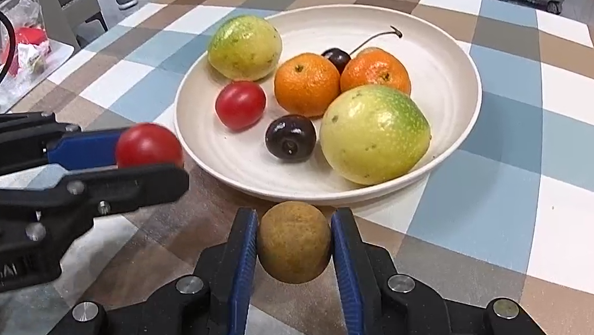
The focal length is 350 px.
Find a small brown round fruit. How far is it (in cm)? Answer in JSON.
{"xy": [294, 241], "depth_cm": 10.7}
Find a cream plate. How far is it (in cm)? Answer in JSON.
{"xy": [447, 81], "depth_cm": 22.1}
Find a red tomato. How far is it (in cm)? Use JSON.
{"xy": [150, 145], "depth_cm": 14.1}
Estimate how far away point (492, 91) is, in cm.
22.2
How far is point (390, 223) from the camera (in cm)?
16.5
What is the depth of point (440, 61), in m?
0.23
